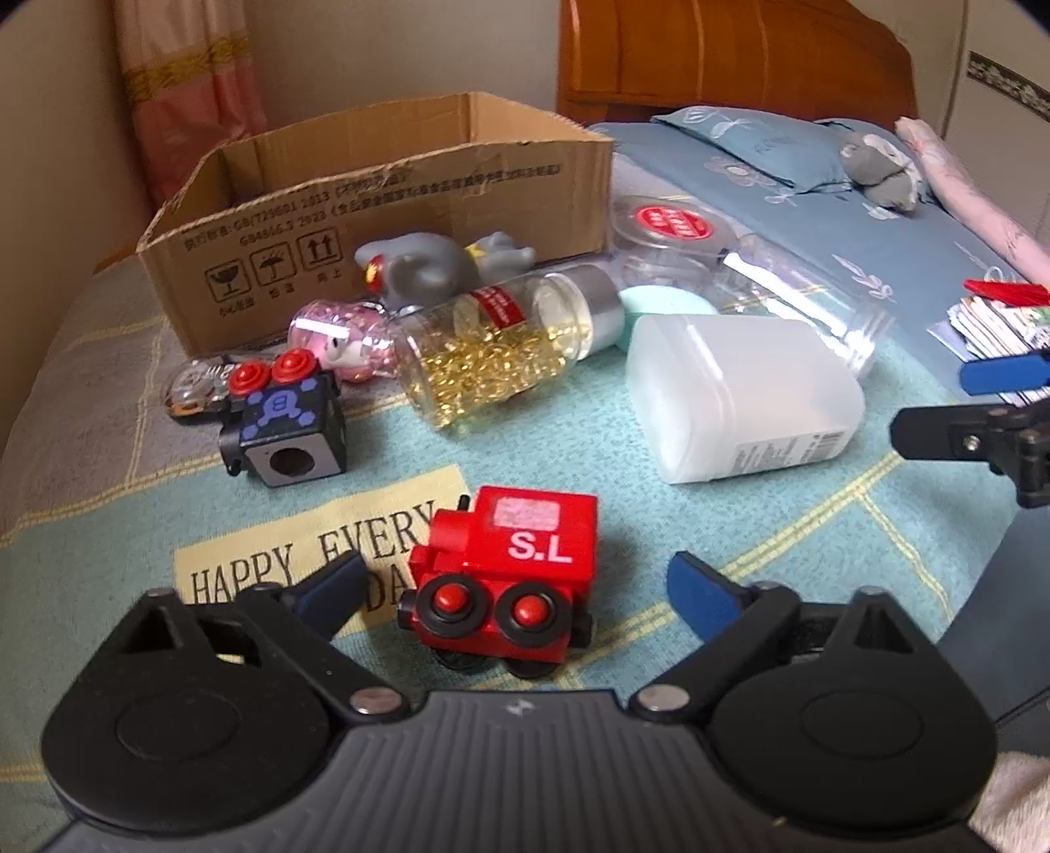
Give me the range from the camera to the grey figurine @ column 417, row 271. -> 18.3 centimetres
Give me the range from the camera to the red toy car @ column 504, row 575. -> 12.4 centimetres
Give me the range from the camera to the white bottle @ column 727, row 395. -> 15.1 centimetres
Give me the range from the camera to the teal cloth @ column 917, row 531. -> 15.8 centimetres
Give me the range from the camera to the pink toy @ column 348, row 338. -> 19.5 centimetres
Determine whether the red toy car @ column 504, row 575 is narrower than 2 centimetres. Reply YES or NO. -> NO
